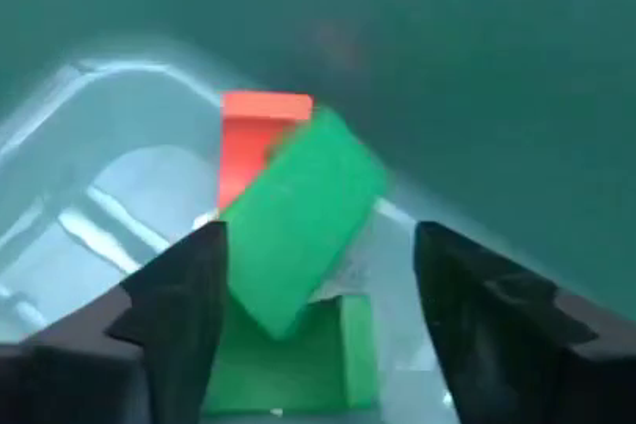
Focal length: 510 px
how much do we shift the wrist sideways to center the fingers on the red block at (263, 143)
Left 0.5 in

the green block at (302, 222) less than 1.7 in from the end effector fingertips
Yes

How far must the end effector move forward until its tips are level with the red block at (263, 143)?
1.8 in

